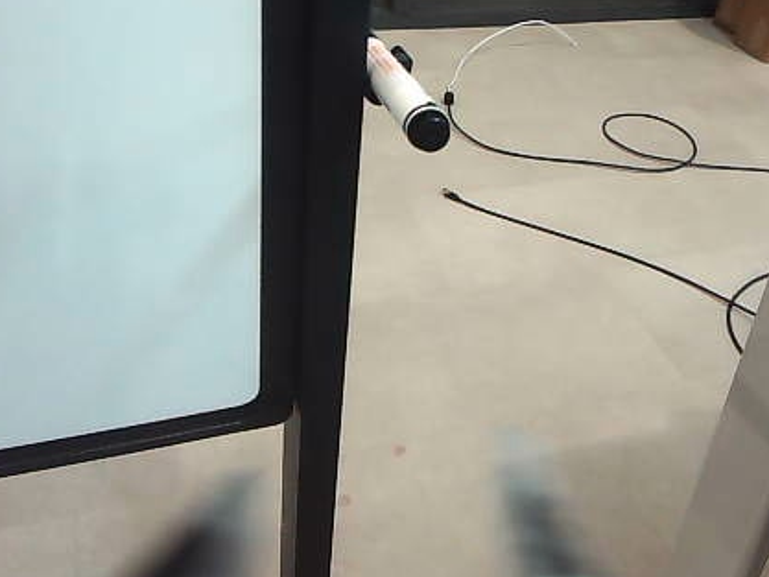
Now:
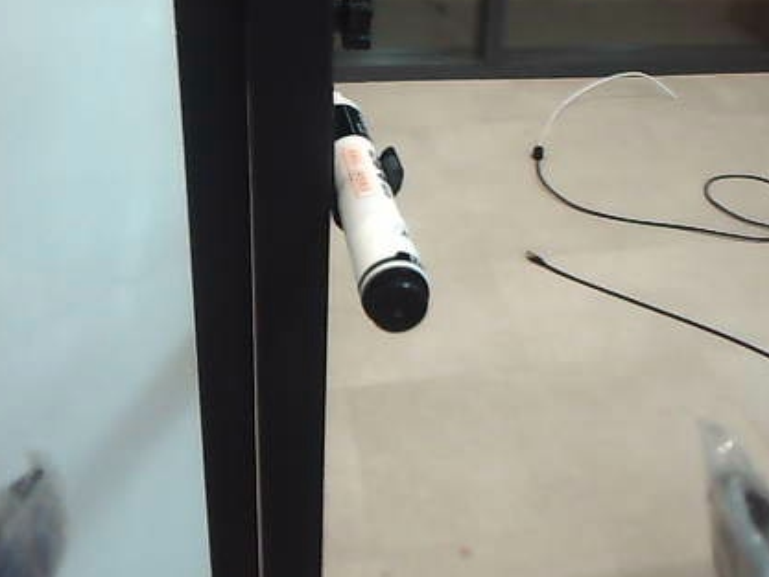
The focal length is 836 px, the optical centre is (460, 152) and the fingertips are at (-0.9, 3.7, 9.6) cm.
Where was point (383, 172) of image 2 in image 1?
[398, 60]
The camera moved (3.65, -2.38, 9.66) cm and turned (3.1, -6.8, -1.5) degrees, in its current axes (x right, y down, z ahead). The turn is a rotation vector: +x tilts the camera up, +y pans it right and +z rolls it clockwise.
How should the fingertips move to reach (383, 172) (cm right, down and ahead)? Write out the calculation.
Same point in image 1: (398, 60)
Lens distortion: small
Corrected for the turn = (398, 60) rotated by (-3.1, 6.8, 1.5) degrees = (499, 105)
Parallax in x = 499 - 383 = 116 px
Pixels from centre = 499 - 460 = 39 px
Depth = (focal length * move right - pixels from centre * move ahead) / parallax = (836 * 3.65 - 39 * 9.66) / 116 = (3051.4 - 376.74) / 116 = 2674.66 / 116 = 23.1 cm
Right of the camera = (x - centre x) * depth / focal length = (383 - 460) * 23.1 / 836 = -2.1 cm
Down from the camera = (y - centre y) * depth / focal length = (172 - 152) * 23.1 / 836 = 0.6 cm
From the fingertips = (right, down, depth) - fingertips = (-2.1, 0.6, 23.1) - (-0.9, 3.7, 9.6) = (-1.2, -3.1, 13.5) cm
Would the fingertips close on that exact spot? no
